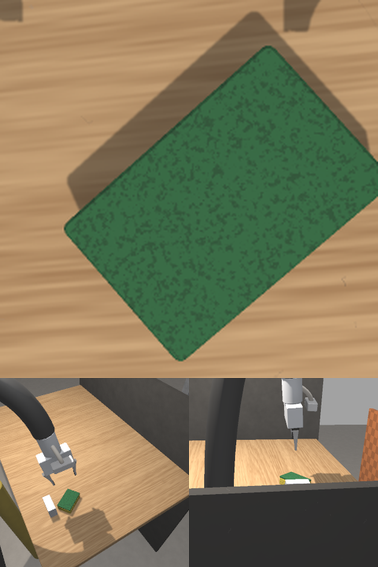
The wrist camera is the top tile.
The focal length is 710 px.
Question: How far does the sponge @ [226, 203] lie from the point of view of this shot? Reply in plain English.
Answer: The sponge @ [226, 203] is at a depth of 22.8 cm.

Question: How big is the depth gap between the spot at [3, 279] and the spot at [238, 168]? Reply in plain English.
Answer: The depth offset of the spot at [3, 279] relative to the spot at [238, 168] is 4.0 cm.

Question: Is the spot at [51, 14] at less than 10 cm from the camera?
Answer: No.

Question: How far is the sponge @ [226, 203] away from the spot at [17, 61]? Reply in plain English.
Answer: The sponge @ [226, 203] and the spot at [17, 61] sit about 9.5 cm from each other.

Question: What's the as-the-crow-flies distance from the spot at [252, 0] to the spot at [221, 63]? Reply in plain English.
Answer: The 3D distance between the spot at [252, 0] and the spot at [221, 63] comes to 2.5 cm.

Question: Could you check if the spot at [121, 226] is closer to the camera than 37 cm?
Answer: Yes.

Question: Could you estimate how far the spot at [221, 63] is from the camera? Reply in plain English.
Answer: Along the camera's viewing axis, the spot at [221, 63] is 25.2 cm out.

